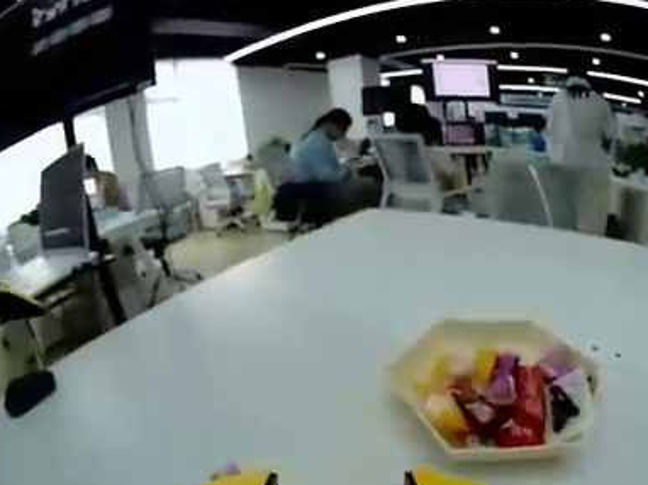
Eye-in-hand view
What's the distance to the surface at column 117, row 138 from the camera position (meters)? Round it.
4.14 meters

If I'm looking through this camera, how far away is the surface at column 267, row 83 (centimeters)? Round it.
583 centimeters

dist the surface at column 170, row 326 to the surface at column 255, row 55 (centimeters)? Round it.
613 centimeters

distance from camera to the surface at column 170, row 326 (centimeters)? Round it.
53 centimeters

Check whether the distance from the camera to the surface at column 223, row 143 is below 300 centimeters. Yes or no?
no

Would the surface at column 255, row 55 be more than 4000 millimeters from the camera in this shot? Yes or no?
yes

